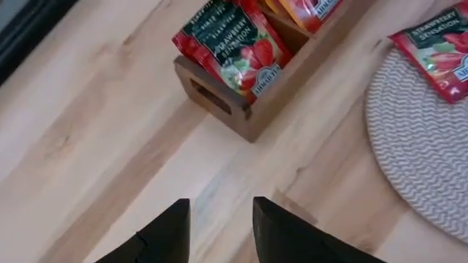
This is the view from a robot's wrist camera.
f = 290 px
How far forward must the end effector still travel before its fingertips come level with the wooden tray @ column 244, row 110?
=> 10.0 cm
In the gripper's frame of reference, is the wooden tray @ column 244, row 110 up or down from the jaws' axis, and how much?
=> Up by 2.2 cm
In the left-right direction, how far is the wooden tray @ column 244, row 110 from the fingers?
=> Right by 2.2 cm
